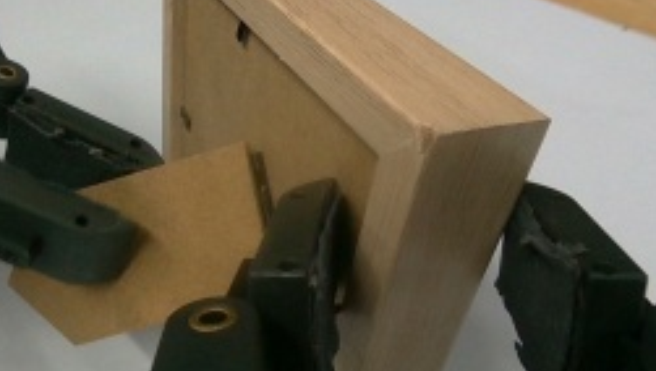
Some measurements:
### So how far is pixel (534, 244) from pixel (181, 48)?
a: 26.3 cm b: 13.1 cm c: 6.5 cm
b

### Tell me the distance from the viewpoint to pixel (147, 186).
a: 67.6 cm b: 30.9 cm c: 14.1 cm d: 148.1 cm
c

### Camera distance of pixel (124, 354)?
a: 43.2 cm b: 19.7 cm c: 9.0 cm
b

### Can you estimate how far pixel (147, 186) is from pixel (124, 354)?
a: 70.2 cm b: 8.5 cm c: 34.7 cm d: 17.1 cm
b

### Work out how far pixel (181, 48) is from the camera's viewpoint.
a: 35.9 cm b: 17.6 cm
b

### How far does pixel (534, 244) lie from the point of view of this shot?
a: 8.0 cm b: 2.3 cm c: 1.2 cm d: 4.3 cm
a

